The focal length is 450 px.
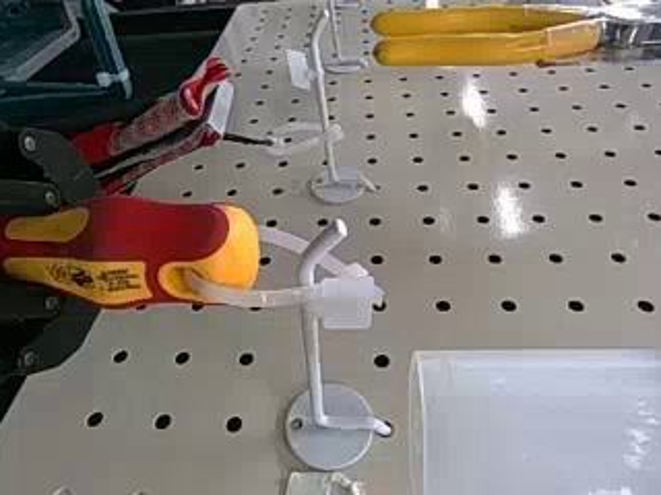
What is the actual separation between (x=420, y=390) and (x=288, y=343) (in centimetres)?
12.8

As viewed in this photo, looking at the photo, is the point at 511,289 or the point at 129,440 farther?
the point at 511,289

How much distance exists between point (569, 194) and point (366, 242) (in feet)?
0.398

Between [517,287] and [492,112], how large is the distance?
0.560 ft

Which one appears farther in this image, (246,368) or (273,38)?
(273,38)

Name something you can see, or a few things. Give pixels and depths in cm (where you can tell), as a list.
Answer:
- white hook [312,341]: 12.8 cm
- screwdriver [193,234]

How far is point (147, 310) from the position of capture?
216 mm

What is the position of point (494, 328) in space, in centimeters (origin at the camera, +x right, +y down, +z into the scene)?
(7.2, 3.6, 20.1)

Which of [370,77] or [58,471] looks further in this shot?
[370,77]

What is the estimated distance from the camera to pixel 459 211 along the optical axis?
0.840 feet

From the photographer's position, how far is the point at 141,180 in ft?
0.961

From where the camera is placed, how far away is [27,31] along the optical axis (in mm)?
403

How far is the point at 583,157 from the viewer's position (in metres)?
0.287

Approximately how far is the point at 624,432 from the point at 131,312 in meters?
0.203

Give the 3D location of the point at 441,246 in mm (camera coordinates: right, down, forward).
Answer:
(57, -1, 237)

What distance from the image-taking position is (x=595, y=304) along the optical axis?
8.19 inches

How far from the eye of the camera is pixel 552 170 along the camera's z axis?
10.98 inches

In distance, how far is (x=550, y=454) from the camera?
0.231 ft
